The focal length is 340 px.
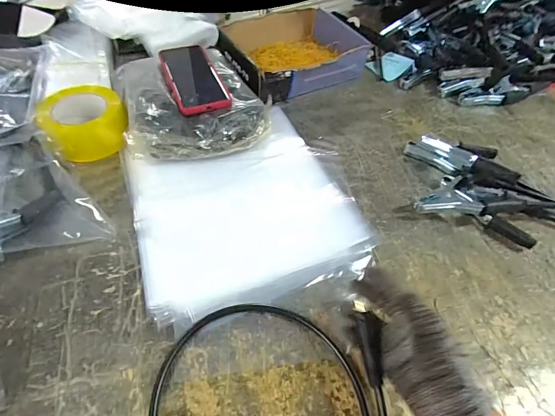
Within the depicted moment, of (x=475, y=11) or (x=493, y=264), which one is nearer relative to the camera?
(x=493, y=264)

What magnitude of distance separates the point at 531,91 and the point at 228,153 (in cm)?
63.6

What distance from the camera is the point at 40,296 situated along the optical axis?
1.294 ft

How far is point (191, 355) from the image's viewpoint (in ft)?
1.20

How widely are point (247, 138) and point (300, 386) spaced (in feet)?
1.12

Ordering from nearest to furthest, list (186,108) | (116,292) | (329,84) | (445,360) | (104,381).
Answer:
(445,360)
(104,381)
(116,292)
(186,108)
(329,84)

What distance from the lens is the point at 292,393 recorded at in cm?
35.2

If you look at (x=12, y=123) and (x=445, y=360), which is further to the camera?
(x=12, y=123)

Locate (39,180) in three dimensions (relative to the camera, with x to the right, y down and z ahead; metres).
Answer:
(-0.328, -0.037, 0.472)

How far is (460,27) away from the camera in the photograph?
733 mm

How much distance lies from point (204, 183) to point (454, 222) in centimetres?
36.9

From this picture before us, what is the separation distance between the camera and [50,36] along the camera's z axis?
632mm

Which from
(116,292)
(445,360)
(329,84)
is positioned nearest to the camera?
(445,360)

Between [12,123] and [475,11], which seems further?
[475,11]

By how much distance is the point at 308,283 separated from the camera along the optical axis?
0.43m

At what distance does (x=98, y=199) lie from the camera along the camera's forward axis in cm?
47.2

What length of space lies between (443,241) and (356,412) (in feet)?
0.84

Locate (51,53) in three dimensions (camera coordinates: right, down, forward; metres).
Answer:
(-0.401, -0.274, 0.612)

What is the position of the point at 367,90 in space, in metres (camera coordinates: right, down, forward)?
(0.177, -0.232, 0.678)

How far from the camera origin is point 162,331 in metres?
0.38

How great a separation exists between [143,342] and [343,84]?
1.839 feet

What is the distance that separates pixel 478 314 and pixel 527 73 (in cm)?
62.8

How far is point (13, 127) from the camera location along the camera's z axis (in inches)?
18.10
